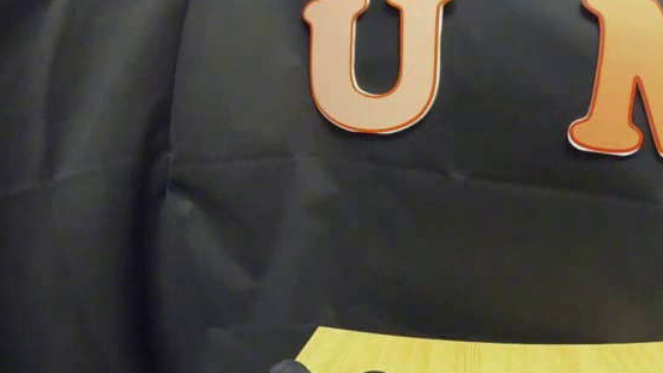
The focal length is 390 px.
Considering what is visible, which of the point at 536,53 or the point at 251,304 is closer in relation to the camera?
the point at 536,53

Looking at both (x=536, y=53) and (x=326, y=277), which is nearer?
(x=536, y=53)

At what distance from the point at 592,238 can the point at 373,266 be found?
0.436 meters

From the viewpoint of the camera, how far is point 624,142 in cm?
50.4

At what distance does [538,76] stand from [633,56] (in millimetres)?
180

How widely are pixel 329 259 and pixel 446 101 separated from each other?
1.428 ft

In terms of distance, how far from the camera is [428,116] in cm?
65.7

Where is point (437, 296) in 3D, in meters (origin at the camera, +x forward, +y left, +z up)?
(0.710, -0.202, -0.249)

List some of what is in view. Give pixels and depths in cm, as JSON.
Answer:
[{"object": "wooden table", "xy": [532, 367], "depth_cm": 54.7}]

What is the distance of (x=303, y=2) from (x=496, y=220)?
641mm

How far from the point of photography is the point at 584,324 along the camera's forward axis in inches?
23.23

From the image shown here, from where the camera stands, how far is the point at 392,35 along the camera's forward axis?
0.674m

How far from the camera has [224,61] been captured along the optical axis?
792 millimetres

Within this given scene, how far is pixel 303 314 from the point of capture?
33.90 inches

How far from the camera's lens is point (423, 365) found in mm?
607

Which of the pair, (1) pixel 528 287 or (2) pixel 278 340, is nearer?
(1) pixel 528 287

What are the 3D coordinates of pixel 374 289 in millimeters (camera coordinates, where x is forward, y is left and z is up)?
(769, -83, -242)

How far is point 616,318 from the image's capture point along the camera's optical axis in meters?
0.559
